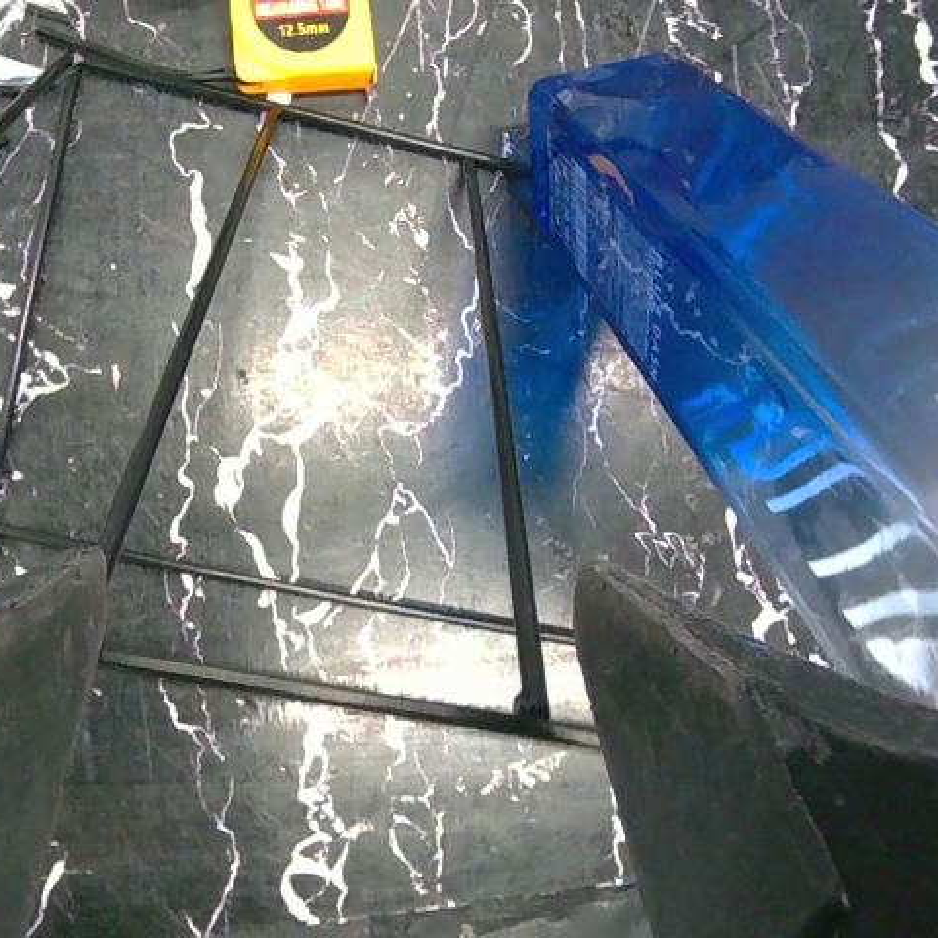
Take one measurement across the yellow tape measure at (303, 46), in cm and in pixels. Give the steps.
Actual size ≈ 5.6 cm
Edge pixels: (233, 46), (374, 46)
Size in the image = 374 - 233 = 141 px
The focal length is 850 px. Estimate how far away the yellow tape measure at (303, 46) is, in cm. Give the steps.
Distance from the camera = focal length * actual size / size in the image = 850 * 5.6 / 141 = 33.8 cm
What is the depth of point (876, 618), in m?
0.161
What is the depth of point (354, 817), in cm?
35.1
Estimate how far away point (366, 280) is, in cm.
35.6
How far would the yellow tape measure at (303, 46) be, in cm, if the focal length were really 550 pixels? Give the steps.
Distance from the camera = focal length * actual size / size in the image = 550 * 5.6 / 141 = 21.8 cm
